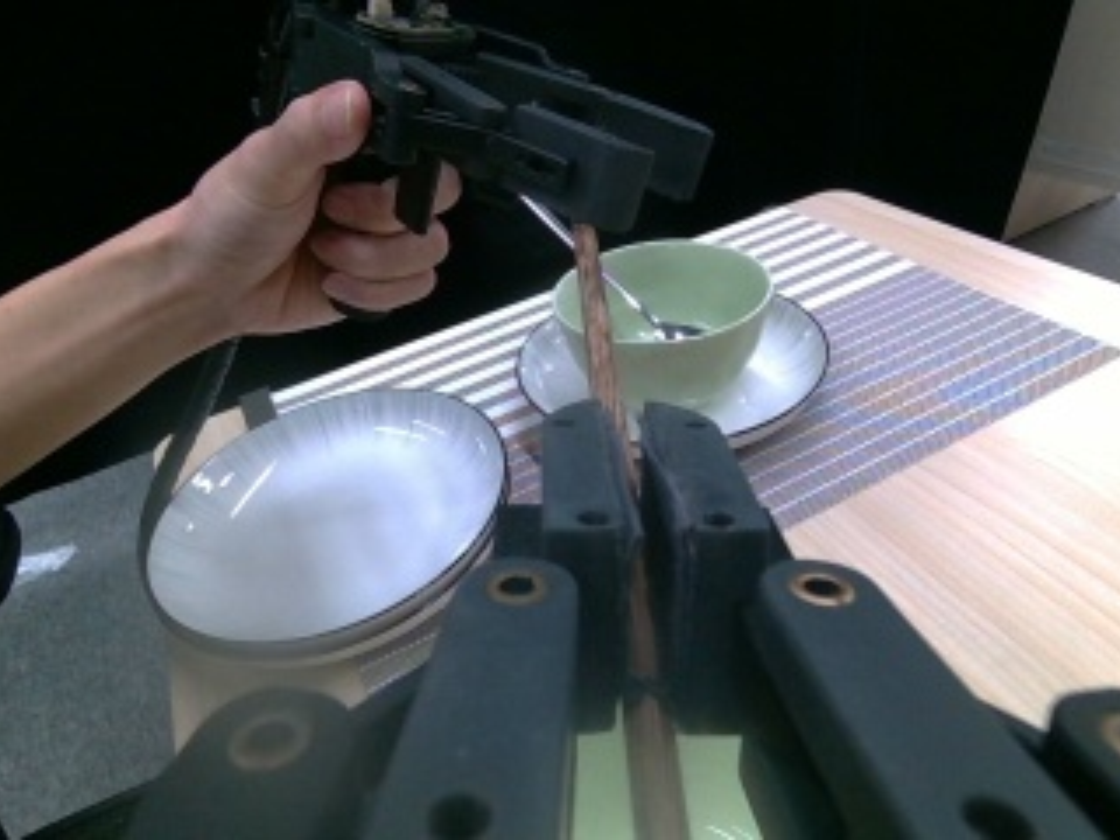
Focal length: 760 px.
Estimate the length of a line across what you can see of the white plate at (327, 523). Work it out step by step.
True size ≈ 17.3 cm
Opposite edges: (161, 607), (499, 438)
Size in pixels = √((499 - 161)² + (607 - 438)²) = 378 px
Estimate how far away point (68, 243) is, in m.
1.15
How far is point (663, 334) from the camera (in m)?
0.46
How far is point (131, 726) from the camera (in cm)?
111.4
